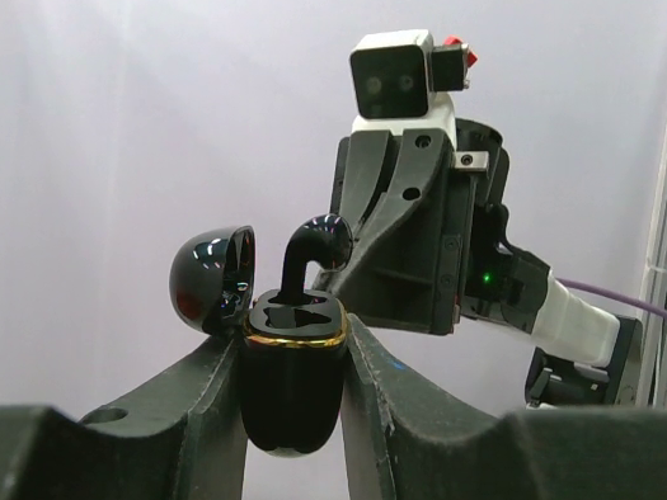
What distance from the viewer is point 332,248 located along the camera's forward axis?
0.420 ft

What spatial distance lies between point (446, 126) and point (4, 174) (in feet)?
2.57

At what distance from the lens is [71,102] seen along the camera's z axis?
2.498 ft

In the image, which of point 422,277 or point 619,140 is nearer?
point 422,277

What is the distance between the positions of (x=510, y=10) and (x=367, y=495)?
772mm

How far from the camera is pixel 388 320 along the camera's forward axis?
22.4cm

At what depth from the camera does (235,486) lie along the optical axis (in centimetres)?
10.1

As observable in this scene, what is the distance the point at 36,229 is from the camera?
0.78 meters

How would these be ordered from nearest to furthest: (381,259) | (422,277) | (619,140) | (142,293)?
(381,259), (422,277), (619,140), (142,293)

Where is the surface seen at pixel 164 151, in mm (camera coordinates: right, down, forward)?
(-259, -151, 751)

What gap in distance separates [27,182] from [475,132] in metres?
0.74

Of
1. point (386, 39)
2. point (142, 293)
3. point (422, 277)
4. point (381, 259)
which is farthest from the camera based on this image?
point (142, 293)

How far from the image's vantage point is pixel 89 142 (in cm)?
76.2

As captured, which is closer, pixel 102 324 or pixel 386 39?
pixel 386 39

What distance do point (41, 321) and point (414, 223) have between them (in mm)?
759

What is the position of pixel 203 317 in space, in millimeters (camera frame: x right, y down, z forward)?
(-30, 16, 114)

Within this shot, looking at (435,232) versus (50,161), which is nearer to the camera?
(435,232)

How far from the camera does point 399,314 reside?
0.769 feet

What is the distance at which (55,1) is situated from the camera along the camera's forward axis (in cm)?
76.0

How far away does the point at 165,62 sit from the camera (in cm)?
74.5

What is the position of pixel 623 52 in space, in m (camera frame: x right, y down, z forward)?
(0.392, -0.267, 0.702)

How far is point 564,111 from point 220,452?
0.75 meters

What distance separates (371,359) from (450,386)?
0.67m
